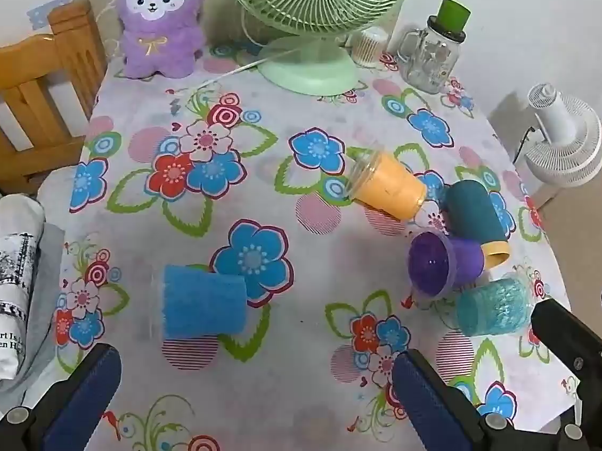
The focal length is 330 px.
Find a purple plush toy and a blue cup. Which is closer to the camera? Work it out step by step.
Purple plush toy: pixel (160, 2), depth ≈ 36.1 cm
Blue cup: pixel (202, 303), depth ≈ 26.6 cm
Compare the depths: 26.6 < 36.1
Answer: blue cup
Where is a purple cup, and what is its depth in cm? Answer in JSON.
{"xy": [441, 264], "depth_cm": 29.8}
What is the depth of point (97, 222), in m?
0.36
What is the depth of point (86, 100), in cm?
52.5
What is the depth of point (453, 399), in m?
0.07
